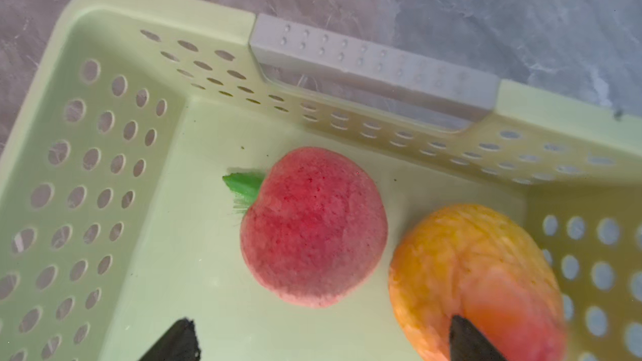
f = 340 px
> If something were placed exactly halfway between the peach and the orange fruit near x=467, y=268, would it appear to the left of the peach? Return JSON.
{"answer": "no"}
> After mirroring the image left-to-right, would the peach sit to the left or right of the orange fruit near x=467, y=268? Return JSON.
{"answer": "right"}
